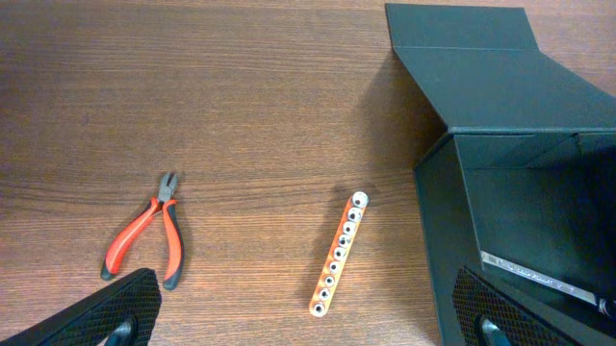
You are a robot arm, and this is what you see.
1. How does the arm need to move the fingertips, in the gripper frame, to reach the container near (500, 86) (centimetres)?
right: 20.5, up: 1.0 and forward: 26.8
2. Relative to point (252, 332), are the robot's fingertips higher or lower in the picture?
higher
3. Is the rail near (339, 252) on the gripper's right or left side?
right
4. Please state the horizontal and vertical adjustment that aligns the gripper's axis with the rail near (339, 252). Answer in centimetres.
right: 2.8 and down: 12.1
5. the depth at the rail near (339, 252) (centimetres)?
28.9
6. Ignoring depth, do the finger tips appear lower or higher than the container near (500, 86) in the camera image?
lower
